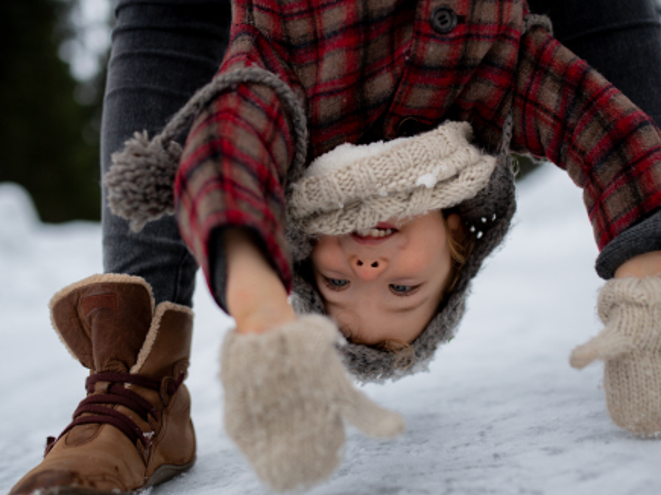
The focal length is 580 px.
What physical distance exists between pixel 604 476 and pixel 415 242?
0.45 meters

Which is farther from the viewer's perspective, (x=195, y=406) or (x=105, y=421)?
(x=195, y=406)

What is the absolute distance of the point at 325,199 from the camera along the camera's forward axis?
0.91m

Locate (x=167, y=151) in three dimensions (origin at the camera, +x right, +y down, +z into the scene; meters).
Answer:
(-0.24, -0.14, 0.88)

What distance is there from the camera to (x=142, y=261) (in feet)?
3.80

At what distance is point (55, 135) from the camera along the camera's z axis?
10.4m

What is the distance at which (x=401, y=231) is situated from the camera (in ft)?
3.29

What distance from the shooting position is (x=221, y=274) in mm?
714

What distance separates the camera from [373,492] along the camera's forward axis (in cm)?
81

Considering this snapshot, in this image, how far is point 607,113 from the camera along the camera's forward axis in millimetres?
918

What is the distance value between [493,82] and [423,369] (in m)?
0.59

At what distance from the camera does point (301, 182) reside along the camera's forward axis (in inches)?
36.3

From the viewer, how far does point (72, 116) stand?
1056cm

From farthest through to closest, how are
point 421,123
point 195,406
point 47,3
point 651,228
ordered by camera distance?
point 47,3, point 195,406, point 421,123, point 651,228

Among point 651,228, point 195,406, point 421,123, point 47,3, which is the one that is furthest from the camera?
point 47,3

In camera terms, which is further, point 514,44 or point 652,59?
point 652,59

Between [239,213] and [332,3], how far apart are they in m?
0.45

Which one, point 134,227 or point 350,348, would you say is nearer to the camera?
point 134,227

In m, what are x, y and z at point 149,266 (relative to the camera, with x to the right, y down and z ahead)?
(-0.36, 0.04, 1.16)

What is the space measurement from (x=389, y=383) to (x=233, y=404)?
1095 millimetres

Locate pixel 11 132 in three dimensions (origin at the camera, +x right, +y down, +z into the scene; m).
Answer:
(-5.14, -1.85, 9.33)

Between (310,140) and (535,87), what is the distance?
15.1 inches

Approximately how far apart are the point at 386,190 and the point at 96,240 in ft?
17.5
